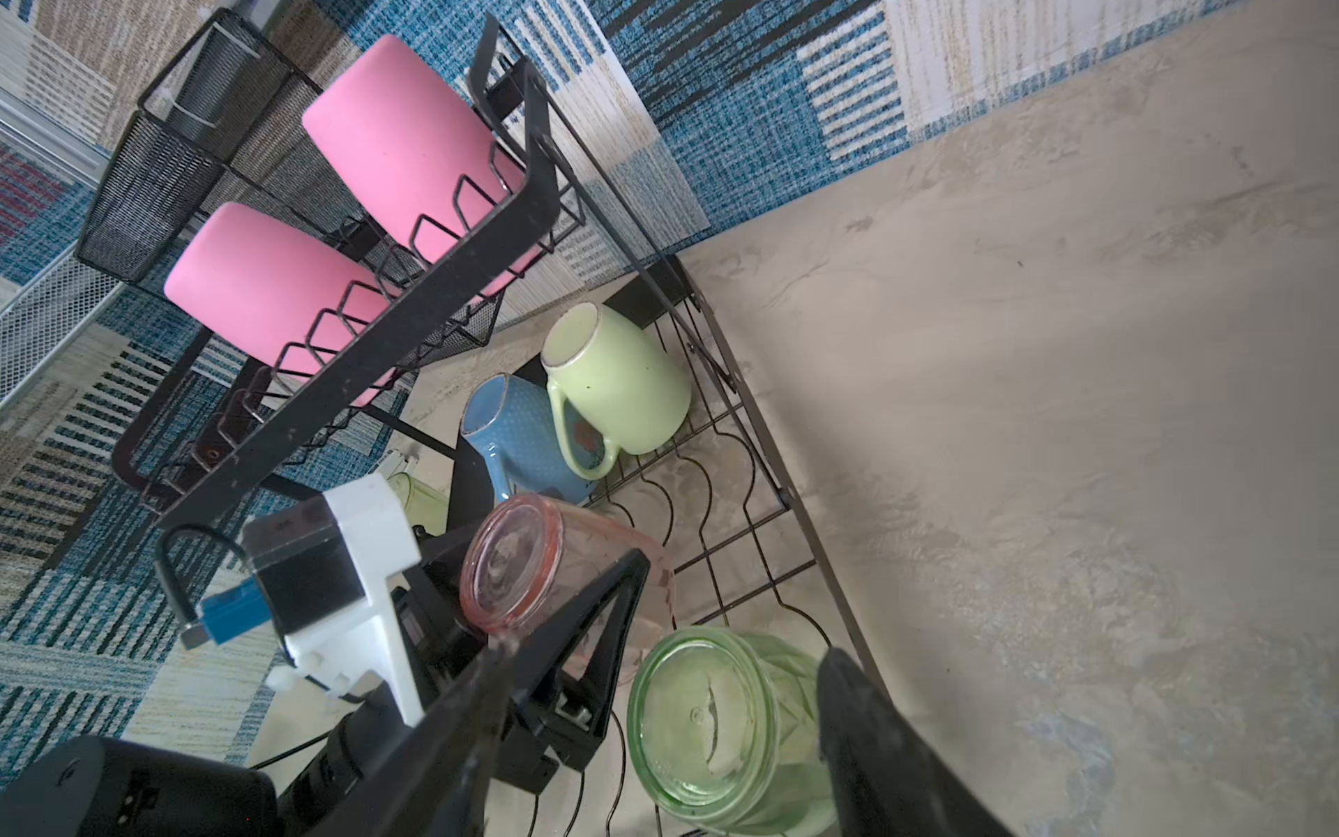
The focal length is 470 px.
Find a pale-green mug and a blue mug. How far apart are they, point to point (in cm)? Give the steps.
Pale-green mug: at (607, 364), depth ≈ 33.2 cm
Blue mug: at (509, 431), depth ≈ 35.3 cm
Offset across the image ≈ 8.8 cm
Depth offset = 35.3 - 33.2 = 2.1 cm
Straight-line distance = √(offset across the image² + depth offset²) = √(8.8² + 2.1²) = 9.0 cm
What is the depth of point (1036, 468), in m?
0.259
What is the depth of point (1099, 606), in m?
0.220
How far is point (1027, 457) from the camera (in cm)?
26.4
